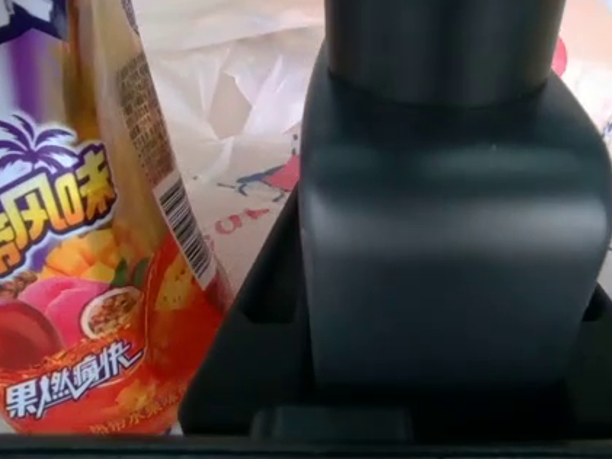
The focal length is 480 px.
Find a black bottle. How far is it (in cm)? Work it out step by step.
Position in the image: (455, 186)
Endpoints: (303, 166), (609, 166)
Apparent span = 609 - 303 = 306 px
True span ≈ 3.7 cm
Distance from the camera = focal length · true span / apparent span = 480 · 3.7 / 306 = 5.8 cm
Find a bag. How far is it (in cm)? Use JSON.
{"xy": [58, 247], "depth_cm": 9.5}
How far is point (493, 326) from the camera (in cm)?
6.4
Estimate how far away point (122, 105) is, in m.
0.096
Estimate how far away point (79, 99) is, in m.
0.085
